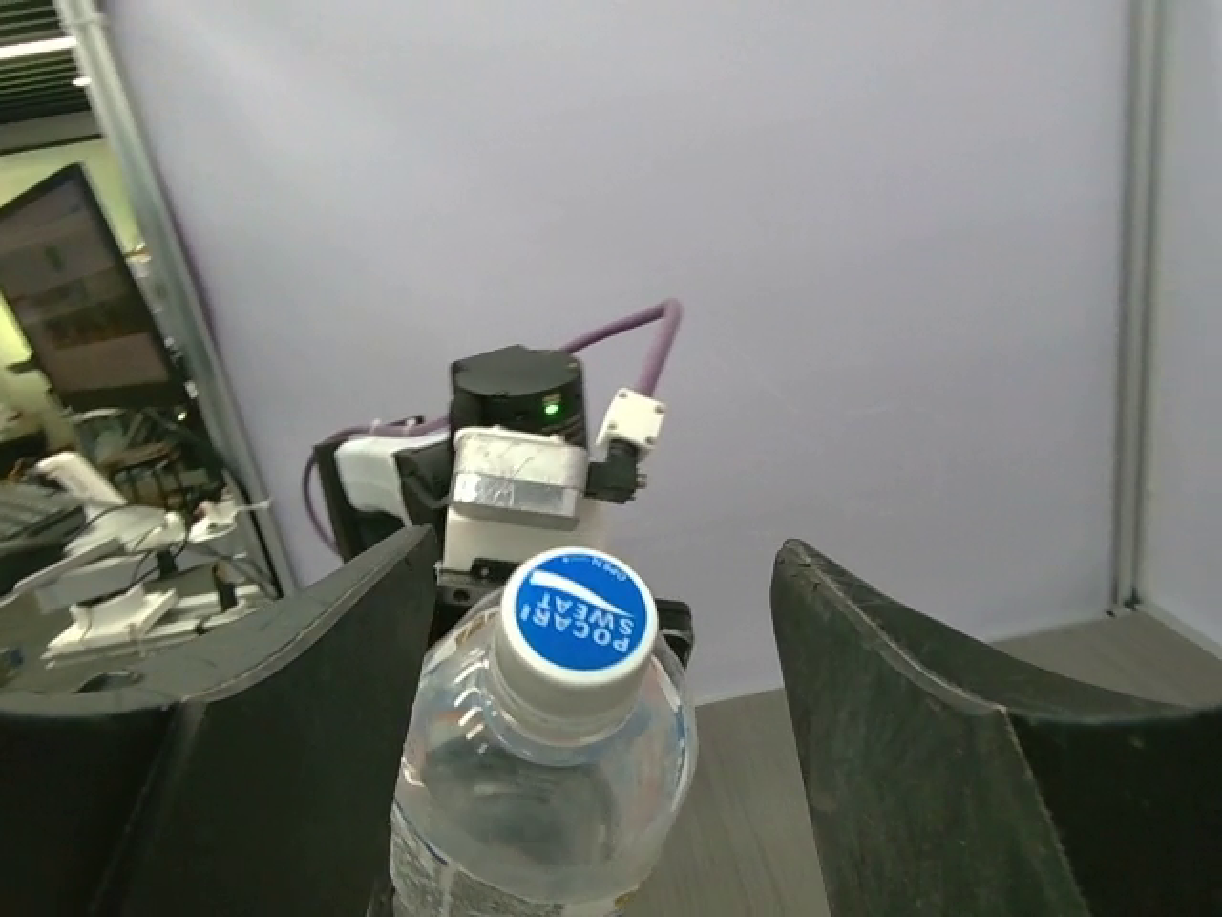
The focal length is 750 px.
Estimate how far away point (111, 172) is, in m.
0.73
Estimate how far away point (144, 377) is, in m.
0.66
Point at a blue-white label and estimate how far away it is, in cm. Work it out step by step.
Position in the image: (583, 610)
Opposite edges: (518, 611), (648, 611)
Size in the image = 648 - 518 = 130 px
True size ≈ 2.4 cm
Depth = focal length · true size / size in the image = 750 · 2.4 / 130 = 13.8 cm
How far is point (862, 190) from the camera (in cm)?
79.0
